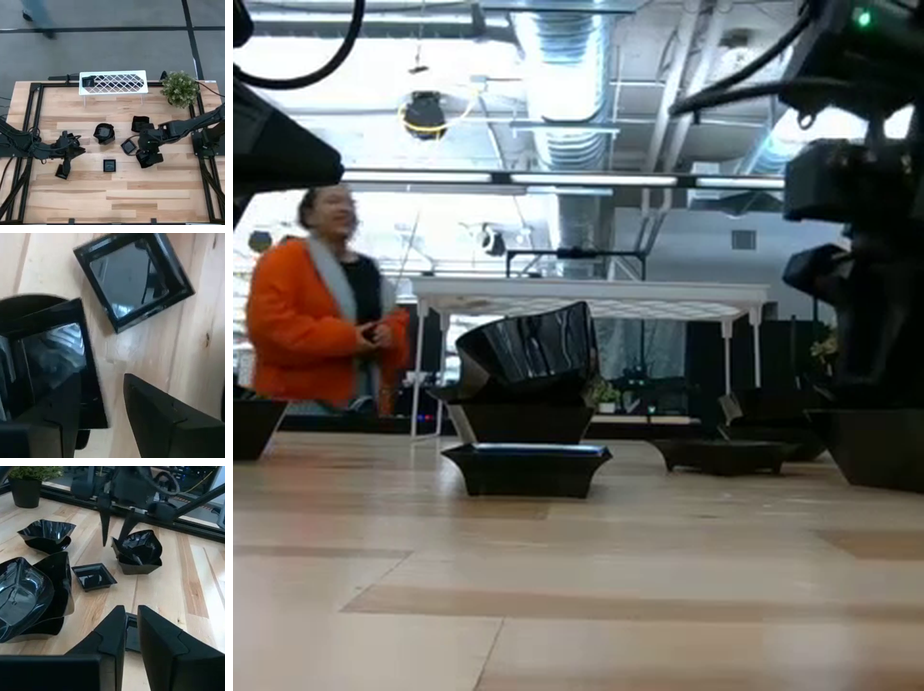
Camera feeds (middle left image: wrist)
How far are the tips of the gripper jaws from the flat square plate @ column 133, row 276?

7.9 centimetres

